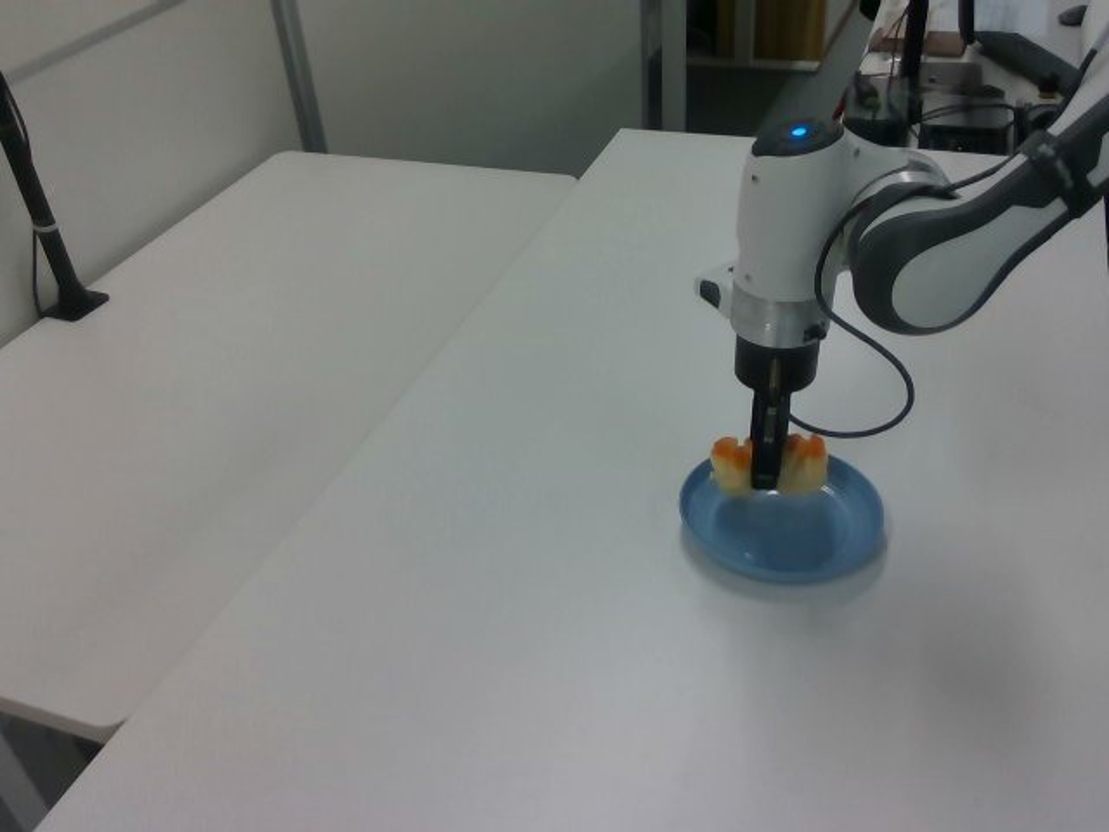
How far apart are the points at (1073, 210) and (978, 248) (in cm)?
7.1
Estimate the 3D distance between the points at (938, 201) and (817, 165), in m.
0.093
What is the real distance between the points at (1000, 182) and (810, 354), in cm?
22.8
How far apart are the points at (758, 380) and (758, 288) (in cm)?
9.7
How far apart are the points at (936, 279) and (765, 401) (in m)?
0.223
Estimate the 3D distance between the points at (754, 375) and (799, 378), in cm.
4.0
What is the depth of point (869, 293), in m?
0.795
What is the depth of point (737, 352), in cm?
95.3
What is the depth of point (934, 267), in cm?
76.1
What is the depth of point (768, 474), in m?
1.011
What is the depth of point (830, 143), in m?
0.810
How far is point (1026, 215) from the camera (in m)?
0.750
